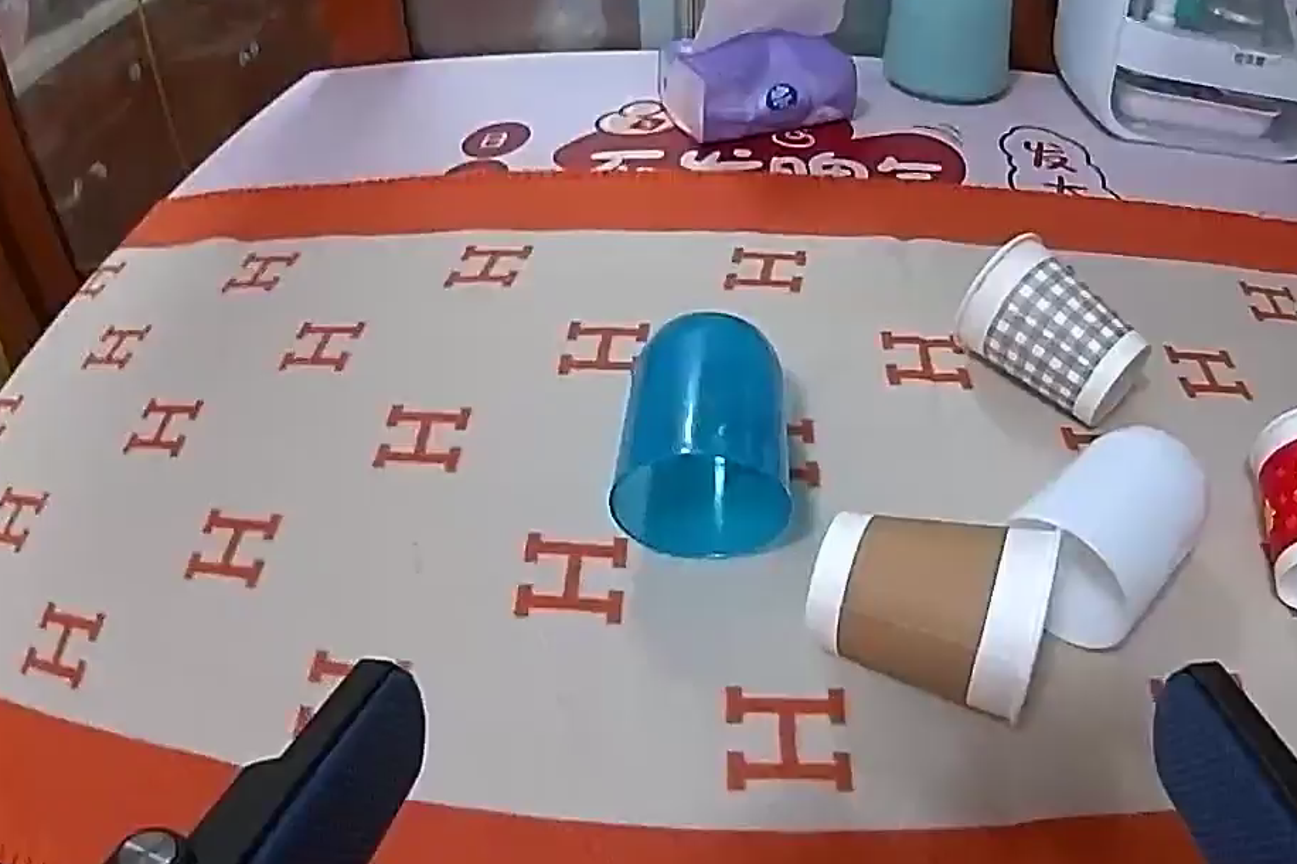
If x were measured leftward from the right edge, which of the brown paper cup seen at <928, 604> and the image centre would have the higher x, the centre or the object?
[A] the object
[B] the centre
[B]
Sweeping across the picture rightward, which of the purple tissue pack or the white cup seen at <1124, 509> gets touched last?
[A] the white cup
[B] the purple tissue pack
[A]
If the camera may only move in a straight line, which of the brown paper cup seen at <928, 604> or the purple tissue pack is the shorter trip to bump?
[A] the purple tissue pack
[B] the brown paper cup
[B]
Once the image is turned upside down by a half-turn rotation, is the white cup seen at <1124, 509> on the left or right of the purple tissue pack?
[A] left
[B] right
[A]
Suppose you skip the brown paper cup seen at <928, 604> except when it is nearer the camera than the purple tissue pack. Do you skip the brown paper cup seen at <928, 604>?
[A] no
[B] yes
[A]
